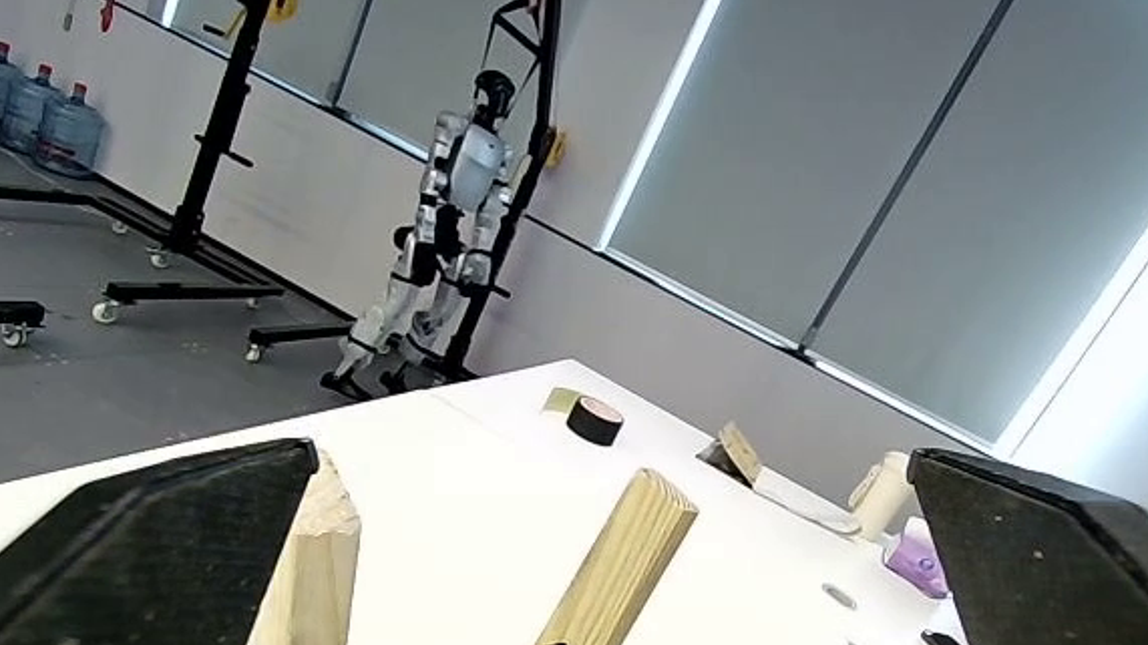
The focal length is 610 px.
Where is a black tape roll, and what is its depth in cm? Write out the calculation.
Location: (594, 420)
Opposite edges: (571, 409), (618, 433)
Size in pixels = sqrt((618 - 571)**2 + (433 - 409)**2) = 53 px
Real size ~ 8.8 cm
Depth = focal length * real size / size in pixels = 610 * 8.8 / 53 = 101.3 cm
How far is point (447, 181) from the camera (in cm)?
205.6
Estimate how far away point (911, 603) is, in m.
1.010
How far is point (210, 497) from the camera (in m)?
0.074
